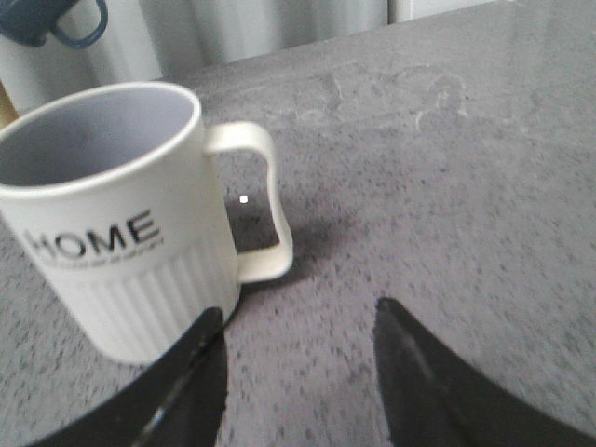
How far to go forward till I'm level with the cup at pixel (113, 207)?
0.04 m forward.
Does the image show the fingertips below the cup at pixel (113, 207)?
Yes.
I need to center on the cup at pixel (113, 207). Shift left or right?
Confirmed: left.
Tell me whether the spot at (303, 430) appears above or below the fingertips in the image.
The spot at (303, 430) appears below the fingertips in the image.
